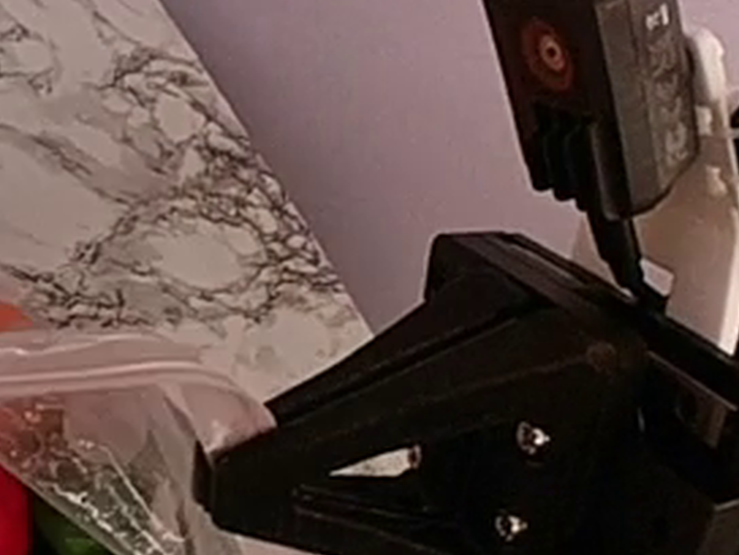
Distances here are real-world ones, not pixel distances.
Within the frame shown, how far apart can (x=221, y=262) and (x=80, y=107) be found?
136 mm

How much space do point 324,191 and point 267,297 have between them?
156 millimetres

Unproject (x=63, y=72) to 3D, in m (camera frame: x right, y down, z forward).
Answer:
(-0.196, -0.136, 0.566)

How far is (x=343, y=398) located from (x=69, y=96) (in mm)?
444

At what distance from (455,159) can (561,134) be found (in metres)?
0.525

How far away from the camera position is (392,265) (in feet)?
2.409

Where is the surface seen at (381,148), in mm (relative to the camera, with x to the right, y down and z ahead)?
(10, -101, 716)

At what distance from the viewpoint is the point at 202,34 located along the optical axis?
75.5 centimetres

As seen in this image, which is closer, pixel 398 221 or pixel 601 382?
pixel 601 382

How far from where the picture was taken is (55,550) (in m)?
0.309

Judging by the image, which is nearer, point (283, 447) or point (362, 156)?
point (283, 447)

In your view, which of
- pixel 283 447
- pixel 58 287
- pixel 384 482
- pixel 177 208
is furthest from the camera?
pixel 177 208

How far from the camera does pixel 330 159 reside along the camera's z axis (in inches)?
28.97

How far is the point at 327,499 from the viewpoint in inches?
7.17

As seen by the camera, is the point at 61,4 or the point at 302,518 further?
the point at 61,4

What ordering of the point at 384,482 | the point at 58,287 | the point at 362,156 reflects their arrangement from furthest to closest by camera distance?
the point at 362,156 → the point at 58,287 → the point at 384,482

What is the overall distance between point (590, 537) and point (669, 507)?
0.022 m

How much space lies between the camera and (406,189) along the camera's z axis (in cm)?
71.6

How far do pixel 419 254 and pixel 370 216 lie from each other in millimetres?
50

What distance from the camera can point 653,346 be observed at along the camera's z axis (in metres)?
0.189

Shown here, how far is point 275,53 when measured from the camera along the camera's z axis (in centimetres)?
73.4

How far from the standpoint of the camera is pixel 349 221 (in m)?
0.740

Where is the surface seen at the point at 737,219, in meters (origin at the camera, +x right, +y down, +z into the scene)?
(0.076, -0.012, 0.179)
